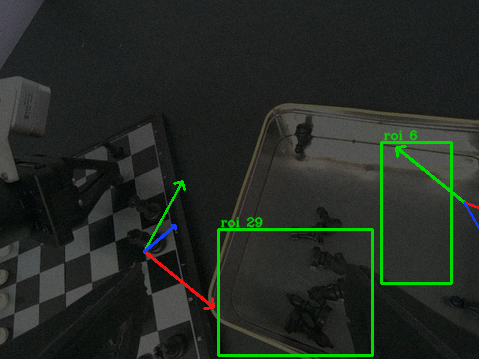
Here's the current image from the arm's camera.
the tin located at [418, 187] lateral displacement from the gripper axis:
right 14.8 cm
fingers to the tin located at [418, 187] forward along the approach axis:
14.8 cm
